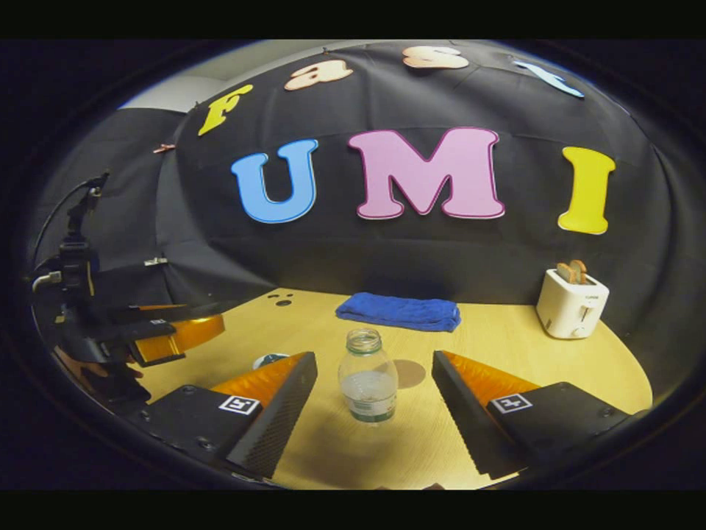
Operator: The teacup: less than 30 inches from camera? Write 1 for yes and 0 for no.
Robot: I can't tell, because I don't see any teacup.
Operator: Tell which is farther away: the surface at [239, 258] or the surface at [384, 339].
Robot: The surface at [239, 258]
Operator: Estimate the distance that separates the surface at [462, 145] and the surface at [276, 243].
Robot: 25.6 inches
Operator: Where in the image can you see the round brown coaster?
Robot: [409, 373]
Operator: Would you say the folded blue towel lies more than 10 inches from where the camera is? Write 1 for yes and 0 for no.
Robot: 1
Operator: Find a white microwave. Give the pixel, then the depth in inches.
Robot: The camera can't see the white microwave from here.
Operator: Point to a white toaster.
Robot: [571, 307]
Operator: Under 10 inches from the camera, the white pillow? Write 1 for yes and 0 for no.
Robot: I can't find the white pillow in this picture.
